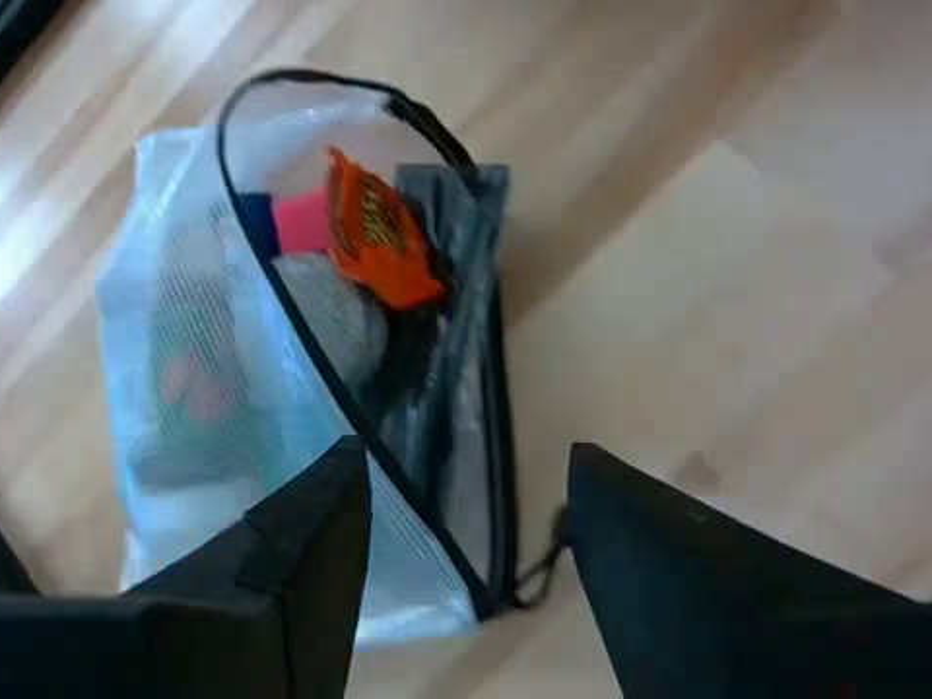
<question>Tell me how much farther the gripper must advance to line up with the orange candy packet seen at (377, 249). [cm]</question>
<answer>15.6</answer>
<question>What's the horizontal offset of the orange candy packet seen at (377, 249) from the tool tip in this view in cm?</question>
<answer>left: 2.4</answer>
